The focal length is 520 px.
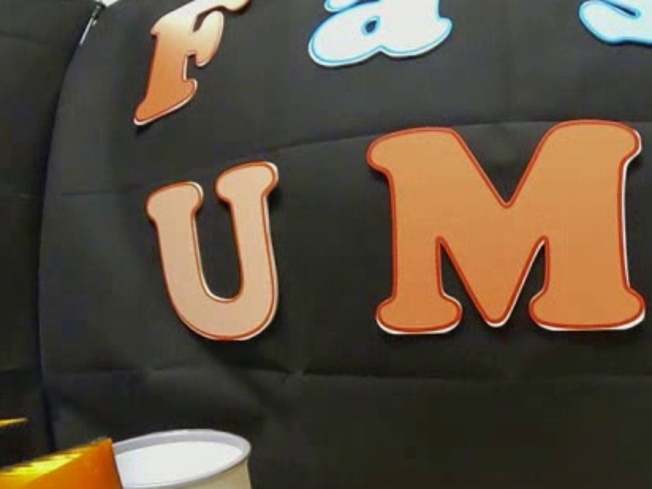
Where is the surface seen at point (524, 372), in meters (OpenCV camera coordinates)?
(0.239, 0.176, 0.562)

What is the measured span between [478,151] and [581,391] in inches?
14.47

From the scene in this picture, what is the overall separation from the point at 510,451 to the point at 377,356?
0.739 ft

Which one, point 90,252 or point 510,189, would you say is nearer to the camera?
point 510,189

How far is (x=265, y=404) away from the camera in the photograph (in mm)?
705

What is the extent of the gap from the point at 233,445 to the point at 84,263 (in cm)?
53.2

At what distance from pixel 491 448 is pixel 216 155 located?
63.2 cm

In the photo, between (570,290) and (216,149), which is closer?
(570,290)

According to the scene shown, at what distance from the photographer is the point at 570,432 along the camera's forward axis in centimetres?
53.2

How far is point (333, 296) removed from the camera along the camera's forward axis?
67.5 cm

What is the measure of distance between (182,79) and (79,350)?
572mm

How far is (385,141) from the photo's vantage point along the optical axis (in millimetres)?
662

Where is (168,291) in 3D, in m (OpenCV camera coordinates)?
(-0.256, 0.073, 0.790)

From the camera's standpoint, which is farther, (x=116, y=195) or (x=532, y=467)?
(x=116, y=195)

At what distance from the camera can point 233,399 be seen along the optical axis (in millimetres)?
723

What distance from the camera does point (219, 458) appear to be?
0.569m

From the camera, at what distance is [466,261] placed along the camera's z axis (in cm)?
60.2

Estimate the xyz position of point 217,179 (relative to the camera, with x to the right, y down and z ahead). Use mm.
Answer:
(-172, -117, 775)

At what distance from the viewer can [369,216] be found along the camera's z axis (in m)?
0.664

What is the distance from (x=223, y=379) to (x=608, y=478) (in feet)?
1.875

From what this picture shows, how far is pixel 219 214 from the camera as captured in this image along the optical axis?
2.495 ft
